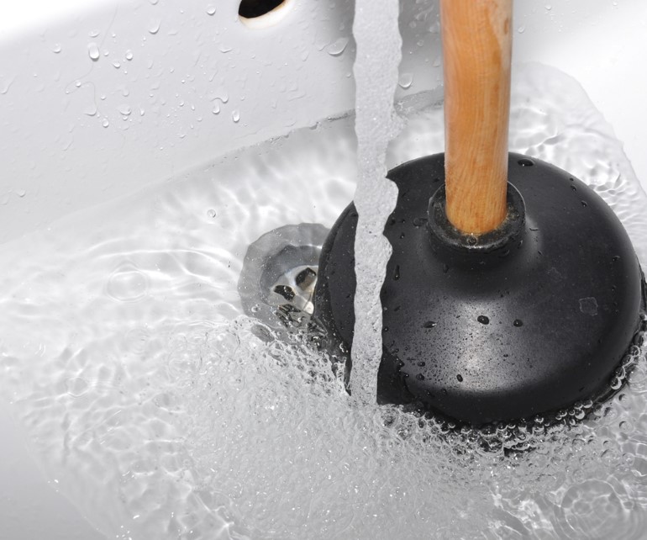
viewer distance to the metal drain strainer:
509 millimeters
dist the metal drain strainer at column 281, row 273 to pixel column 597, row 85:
160 millimeters
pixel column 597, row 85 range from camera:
533 millimeters
